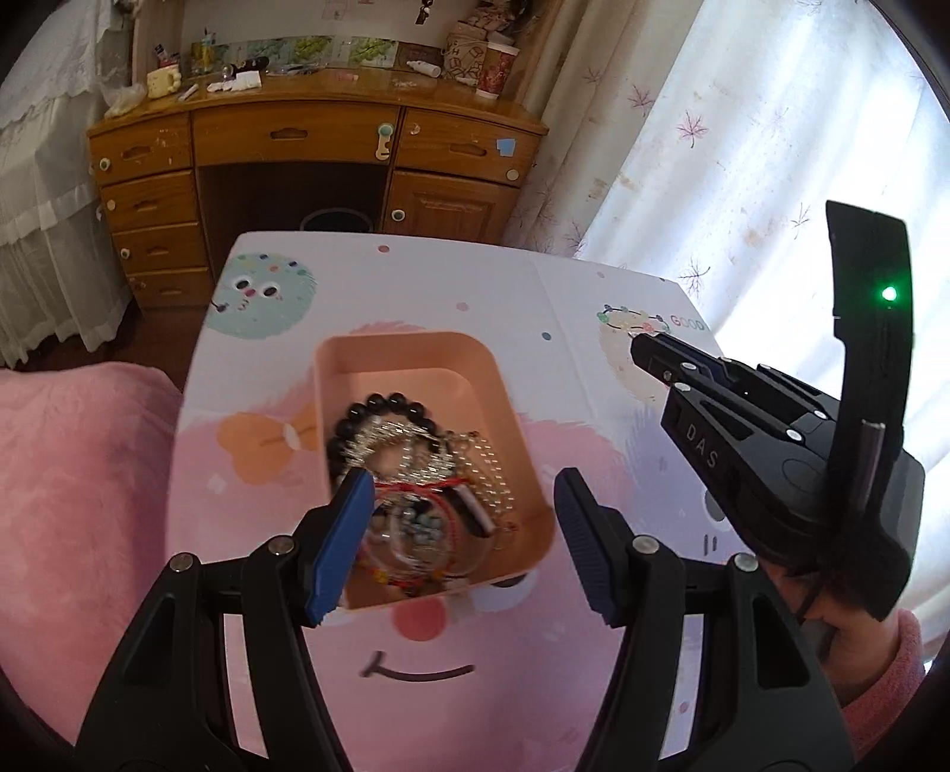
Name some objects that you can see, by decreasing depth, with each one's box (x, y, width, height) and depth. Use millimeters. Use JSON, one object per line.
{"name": "wooden desk", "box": [88, 68, 459, 240], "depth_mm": 842}
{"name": "red paper cup", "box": [476, 42, 43, 58], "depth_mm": 713}
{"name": "orange plastic tray", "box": [315, 331, 240, 278], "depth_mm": 304}

